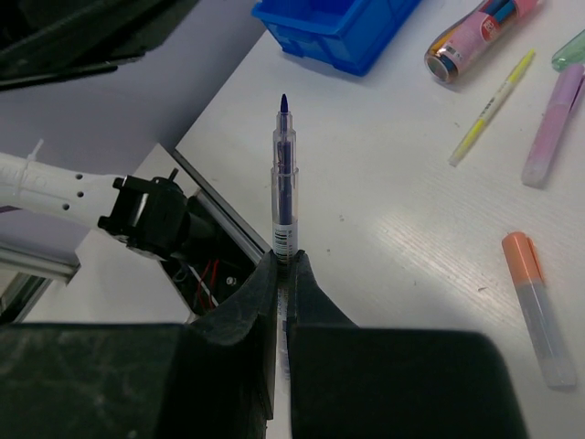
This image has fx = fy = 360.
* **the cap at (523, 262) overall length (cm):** 4.1
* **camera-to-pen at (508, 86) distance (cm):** 36.3
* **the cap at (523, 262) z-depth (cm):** 28.5
